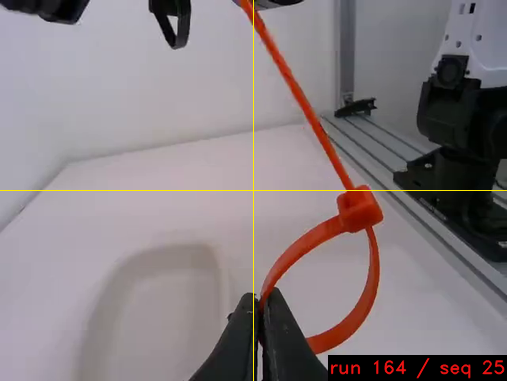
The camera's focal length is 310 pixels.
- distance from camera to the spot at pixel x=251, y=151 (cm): 75
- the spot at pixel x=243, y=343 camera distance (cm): 6
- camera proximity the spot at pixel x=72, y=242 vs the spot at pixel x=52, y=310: spot at pixel x=52, y=310
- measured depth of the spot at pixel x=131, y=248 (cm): 46
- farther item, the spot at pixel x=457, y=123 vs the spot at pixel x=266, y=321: spot at pixel x=457, y=123
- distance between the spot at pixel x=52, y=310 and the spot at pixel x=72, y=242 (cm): 15
